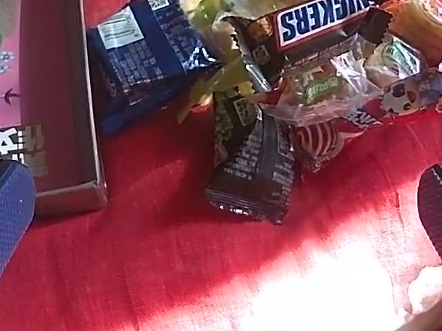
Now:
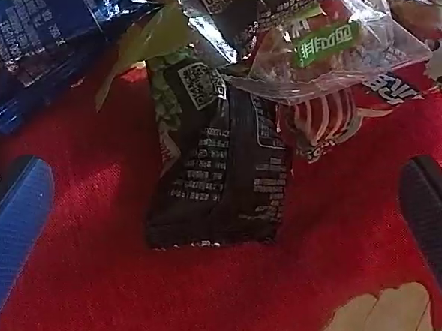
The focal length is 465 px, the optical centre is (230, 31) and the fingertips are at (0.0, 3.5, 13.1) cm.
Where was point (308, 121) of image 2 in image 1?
[310, 142]
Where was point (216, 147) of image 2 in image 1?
[253, 146]
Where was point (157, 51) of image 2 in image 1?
[221, 88]
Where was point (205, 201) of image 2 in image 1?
[244, 179]
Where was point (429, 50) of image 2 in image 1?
[384, 92]
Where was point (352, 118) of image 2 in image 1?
[337, 140]
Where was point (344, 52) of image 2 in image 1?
[334, 97]
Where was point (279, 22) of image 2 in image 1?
[295, 75]
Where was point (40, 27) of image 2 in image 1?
[148, 67]
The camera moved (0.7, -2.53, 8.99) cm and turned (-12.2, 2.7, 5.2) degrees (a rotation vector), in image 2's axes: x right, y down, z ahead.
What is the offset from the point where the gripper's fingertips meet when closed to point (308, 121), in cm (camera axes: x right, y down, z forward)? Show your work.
Match in image 1: (310, 142)
Lens distortion: small
Without the rotation = (310, 142) rotated by (12.2, -2.7, -5.2) degrees = (291, 34)
Parallax in y = 34 - 121 = -87 px
Pixels from centre = 34 - 31 = 3 px
Depth = (focal length * move down - pixels from centre * move ahead) / parallax = (465 * (-2.53) - 3 * 8.99) / (-87) = (-1176.45 - 26.97) / (-87) = -1203.42 / (-87) = 13.8 cm
Right of the camera = (x - centre x) * depth / focal length = (308 - 230) * 13.8 / 465 = 2.3 cm
Down from the camera = (y - centre y) * depth / focal length = (121 - 31) * 13.8 / 465 = 2.7 cm
From the fingertips = (right, down, depth) - fingertips = (2.3, 2.7, 13.8) - (0.0, 3.5, 13.1) = (2.3, -0.8, 0.7) cm
Would the fingertips close on that exact spot? maybe
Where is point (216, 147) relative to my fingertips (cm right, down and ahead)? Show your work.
Match in image 1: (253, 146)
Lens distortion: small
Without the rotation = (253, 146) rotated by (12.2, -2.7, -5.2) degrees = (236, 43)
Parallax in y = 43 - 147 = -104 px
Pixels from centre = 43 - 31 = 12 px
Depth = (focal length * move down - pixels from centre * move ahead) / parallax = (465 * (-2.53) - 12 * 8.99) / (-104) = (-1176.45 - 107.88) / (-104) = -1284.33 / (-104) = 12.3 cm
Right of the camera = (x - centre x) * depth / focal length = (216 - 230) * 12.3 / 465 = -0.4 cm
Down from the camera = (y - centre y) * depth / focal length = (147 - 31) * 12.3 / 465 = 3.1 cm
From the fingertips = (right, down, depth) - fingertips = (-0.4, 3.1, 12.3) - (0.0, 3.5, 13.1) = (-0.4, -0.4, -0.8) cm
Would the fingertips close on that exact spot? yes
